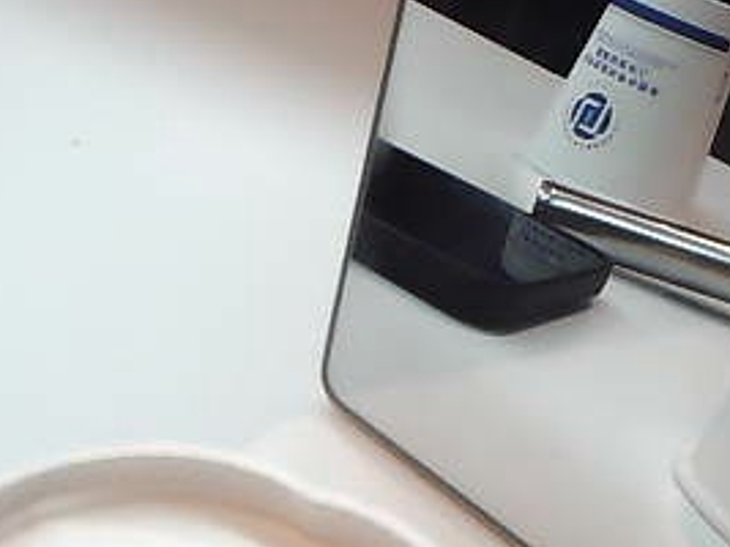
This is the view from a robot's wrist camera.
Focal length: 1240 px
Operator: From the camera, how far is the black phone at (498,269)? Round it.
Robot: 8 inches.
